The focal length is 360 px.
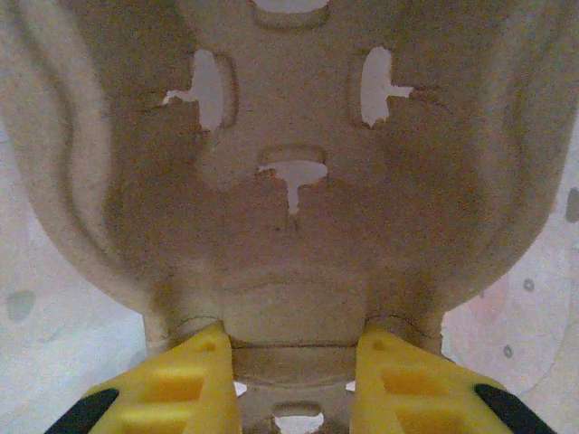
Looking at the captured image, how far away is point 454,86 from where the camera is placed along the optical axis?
0.080m

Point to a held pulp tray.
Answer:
[289,180]

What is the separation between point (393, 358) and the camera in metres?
0.074

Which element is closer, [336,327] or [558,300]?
[336,327]

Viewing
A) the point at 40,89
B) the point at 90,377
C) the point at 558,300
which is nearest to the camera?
the point at 40,89

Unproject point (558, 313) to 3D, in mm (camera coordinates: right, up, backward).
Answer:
(133, -48, -174)

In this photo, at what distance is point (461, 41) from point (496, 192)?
0.034 metres

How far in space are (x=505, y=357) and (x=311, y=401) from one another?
14.7 centimetres

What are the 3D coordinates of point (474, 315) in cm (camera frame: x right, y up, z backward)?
(9.3, -5.0, -17.7)

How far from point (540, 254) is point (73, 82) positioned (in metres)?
0.185

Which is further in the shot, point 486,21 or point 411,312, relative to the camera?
point 411,312

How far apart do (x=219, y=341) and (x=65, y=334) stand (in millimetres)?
165

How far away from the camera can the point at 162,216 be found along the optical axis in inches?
3.61

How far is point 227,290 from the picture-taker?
0.269 ft

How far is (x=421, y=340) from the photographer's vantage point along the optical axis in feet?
0.314

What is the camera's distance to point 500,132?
71mm

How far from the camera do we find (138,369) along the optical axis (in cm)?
7.1

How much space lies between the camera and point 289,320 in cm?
8.3
